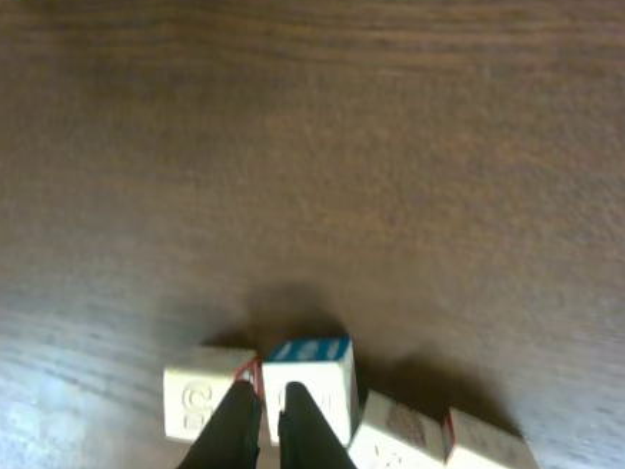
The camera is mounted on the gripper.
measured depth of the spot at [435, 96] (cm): 18
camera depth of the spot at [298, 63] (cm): 19
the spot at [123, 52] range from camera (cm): 20
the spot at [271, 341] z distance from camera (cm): 20
